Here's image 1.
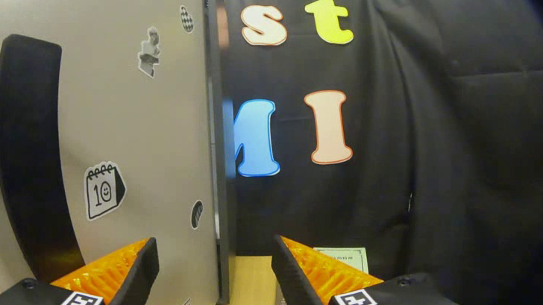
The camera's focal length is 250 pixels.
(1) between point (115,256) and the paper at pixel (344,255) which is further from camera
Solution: the paper at pixel (344,255)
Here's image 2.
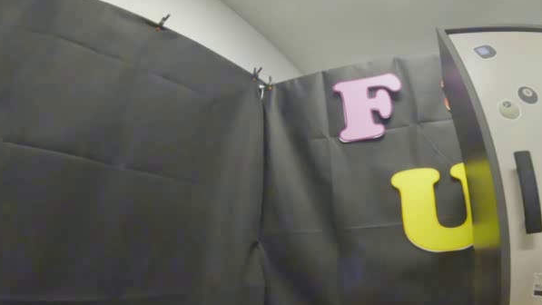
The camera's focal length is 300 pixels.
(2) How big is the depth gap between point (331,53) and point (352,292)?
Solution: 207.6 centimeters
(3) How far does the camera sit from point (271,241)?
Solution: 105.2 centimeters
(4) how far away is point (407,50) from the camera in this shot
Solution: 256.5 centimeters
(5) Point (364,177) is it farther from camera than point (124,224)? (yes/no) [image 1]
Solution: yes
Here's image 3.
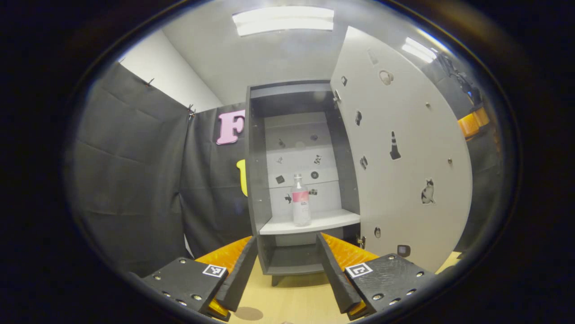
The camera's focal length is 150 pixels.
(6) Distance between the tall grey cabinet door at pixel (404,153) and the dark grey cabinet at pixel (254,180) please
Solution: 44.1 centimeters
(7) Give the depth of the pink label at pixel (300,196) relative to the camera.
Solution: 46.4 centimeters
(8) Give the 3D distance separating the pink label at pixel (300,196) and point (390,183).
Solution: 28.9 centimeters
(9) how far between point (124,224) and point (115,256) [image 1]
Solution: 7.6 centimeters
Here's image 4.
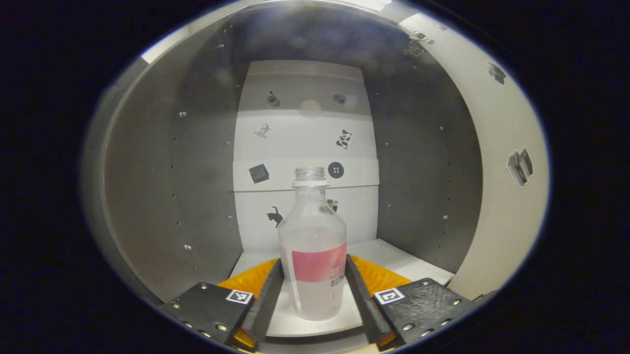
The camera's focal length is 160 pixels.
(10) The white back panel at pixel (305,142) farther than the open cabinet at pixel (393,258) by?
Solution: 10.3 centimeters
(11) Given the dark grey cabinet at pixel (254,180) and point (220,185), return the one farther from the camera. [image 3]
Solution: point (220,185)
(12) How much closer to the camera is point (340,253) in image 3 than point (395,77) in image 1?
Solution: 68.7 centimeters
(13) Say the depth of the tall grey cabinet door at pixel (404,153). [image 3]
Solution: 19.6 centimeters
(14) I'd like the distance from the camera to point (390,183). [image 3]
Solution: 24.8 centimeters
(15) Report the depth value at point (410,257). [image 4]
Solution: 24.6 centimeters
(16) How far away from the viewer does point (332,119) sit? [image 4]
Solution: 38.2 centimeters
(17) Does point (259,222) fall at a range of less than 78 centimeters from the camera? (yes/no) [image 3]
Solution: yes
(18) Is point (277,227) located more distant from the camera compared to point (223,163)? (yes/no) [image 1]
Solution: yes
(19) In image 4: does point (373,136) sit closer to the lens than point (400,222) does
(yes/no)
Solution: no
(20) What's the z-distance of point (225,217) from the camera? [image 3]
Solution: 86.5 centimeters
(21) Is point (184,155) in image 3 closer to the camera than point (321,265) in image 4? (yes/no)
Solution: no
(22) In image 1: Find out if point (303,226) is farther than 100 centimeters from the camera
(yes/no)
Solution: no
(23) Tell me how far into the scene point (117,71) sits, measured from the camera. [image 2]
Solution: 87.8 centimeters
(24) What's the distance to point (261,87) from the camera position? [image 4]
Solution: 35.7 centimeters
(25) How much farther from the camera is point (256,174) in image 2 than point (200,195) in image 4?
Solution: 105.5 centimeters
